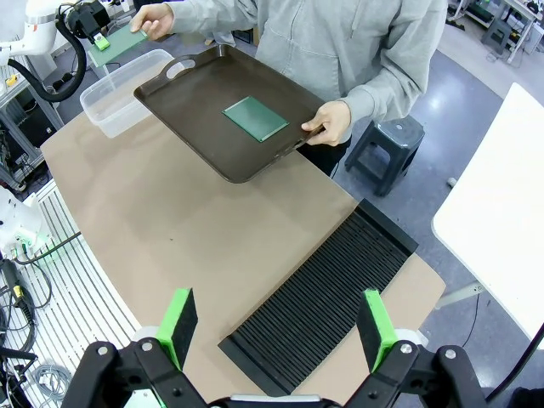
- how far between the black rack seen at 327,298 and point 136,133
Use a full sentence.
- The direct distance between the black rack seen at 327,298 and point 136,133 works out to 0.720 metres.
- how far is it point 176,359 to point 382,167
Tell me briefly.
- The straight-line distance between point 176,359 and point 382,167 is 1.887 metres.
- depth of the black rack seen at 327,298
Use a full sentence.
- Relative to the camera, the black rack seen at 327,298 sits at a depth of 0.648 metres.
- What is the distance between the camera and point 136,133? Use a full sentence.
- Relative to the camera, point 136,133 sits at a depth of 0.851 metres.
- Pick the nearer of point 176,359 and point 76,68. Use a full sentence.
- Between point 176,359 and point 76,68, the lens is nearest to point 176,359.
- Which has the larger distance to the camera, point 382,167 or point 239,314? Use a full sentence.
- Comparing how far point 382,167 and point 239,314 are from the camera, the farther is point 382,167.
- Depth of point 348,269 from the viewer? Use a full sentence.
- In this image, the depth of point 348,269 is roughly 0.679 metres.
